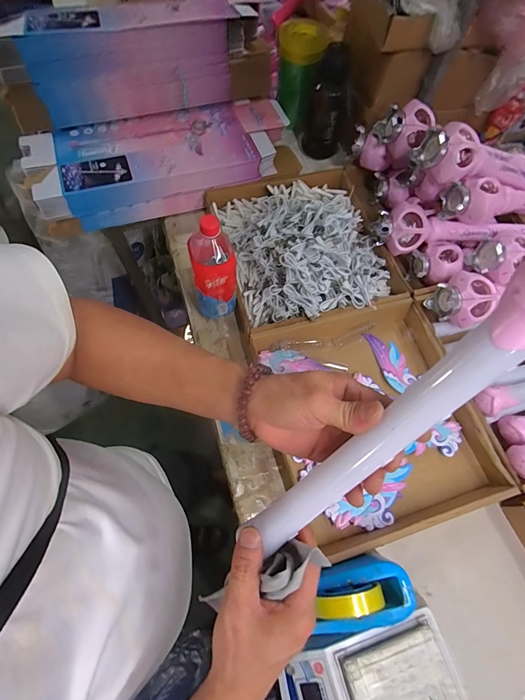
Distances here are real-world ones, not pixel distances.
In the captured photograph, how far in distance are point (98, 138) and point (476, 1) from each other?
0.777 metres

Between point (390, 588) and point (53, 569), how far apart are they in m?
0.435

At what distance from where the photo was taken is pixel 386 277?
0.726 meters

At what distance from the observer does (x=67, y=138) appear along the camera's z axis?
0.747m

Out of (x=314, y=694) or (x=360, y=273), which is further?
(x=360, y=273)

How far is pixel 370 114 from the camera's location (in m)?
0.779

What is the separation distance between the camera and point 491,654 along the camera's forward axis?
19.09 inches

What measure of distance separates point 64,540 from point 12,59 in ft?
2.914

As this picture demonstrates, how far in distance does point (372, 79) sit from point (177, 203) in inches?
21.75

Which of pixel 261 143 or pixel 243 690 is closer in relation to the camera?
pixel 243 690

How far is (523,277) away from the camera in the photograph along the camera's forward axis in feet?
0.681

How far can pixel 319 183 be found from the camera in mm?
828

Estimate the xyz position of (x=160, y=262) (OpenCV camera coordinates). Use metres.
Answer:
(-0.308, -0.264, 1.017)

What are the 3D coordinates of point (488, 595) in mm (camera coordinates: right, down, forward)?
(342, 372, 508)

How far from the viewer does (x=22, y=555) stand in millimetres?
197

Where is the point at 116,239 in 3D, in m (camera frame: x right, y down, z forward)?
(-0.380, -0.288, 0.874)

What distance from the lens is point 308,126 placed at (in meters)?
0.901

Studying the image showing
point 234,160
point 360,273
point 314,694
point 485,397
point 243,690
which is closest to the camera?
point 243,690

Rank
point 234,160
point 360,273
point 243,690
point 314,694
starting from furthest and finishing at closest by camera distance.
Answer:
point 234,160 > point 360,273 > point 314,694 > point 243,690

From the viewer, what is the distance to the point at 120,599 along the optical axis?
274 millimetres

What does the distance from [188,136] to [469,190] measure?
0.615 m

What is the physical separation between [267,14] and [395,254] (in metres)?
1.052

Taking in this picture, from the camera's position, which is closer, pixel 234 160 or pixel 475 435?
pixel 475 435
